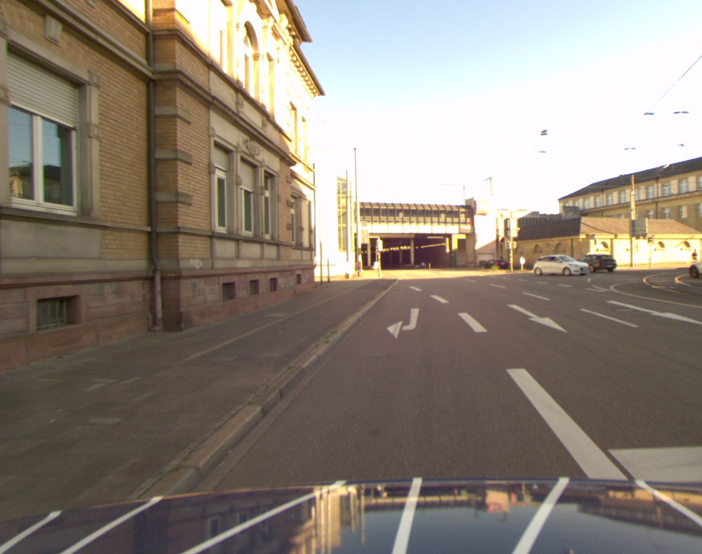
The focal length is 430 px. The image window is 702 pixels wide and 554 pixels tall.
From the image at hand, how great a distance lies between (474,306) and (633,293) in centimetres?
636

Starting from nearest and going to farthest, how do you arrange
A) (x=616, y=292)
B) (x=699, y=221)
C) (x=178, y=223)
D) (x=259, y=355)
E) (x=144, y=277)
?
(x=259, y=355) → (x=144, y=277) → (x=178, y=223) → (x=616, y=292) → (x=699, y=221)

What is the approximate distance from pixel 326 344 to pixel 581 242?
44190 mm

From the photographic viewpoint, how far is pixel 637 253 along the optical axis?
45.5 metres

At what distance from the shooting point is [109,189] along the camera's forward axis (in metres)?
8.23

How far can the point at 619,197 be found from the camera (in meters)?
68.4

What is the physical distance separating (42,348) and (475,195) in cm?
6773

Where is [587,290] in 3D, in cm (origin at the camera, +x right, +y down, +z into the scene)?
(980, 57, 1651)

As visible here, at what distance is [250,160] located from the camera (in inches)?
500

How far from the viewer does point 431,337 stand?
29.2 ft

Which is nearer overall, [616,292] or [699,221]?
[616,292]

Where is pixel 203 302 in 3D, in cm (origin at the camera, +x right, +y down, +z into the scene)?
(-309, 54, 1017)

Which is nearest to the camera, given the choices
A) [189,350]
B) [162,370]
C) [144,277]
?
[162,370]

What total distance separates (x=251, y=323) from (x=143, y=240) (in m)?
3.14

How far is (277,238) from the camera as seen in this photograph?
15095 mm

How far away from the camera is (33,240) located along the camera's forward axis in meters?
6.74

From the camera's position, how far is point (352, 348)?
8445mm

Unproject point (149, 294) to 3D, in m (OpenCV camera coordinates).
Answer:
(-3.79, 0.33, 9.21)

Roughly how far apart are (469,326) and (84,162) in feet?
26.1

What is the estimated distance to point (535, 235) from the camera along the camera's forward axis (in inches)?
2062

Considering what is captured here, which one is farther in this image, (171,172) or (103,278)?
(171,172)

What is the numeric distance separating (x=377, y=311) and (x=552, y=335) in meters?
6.53
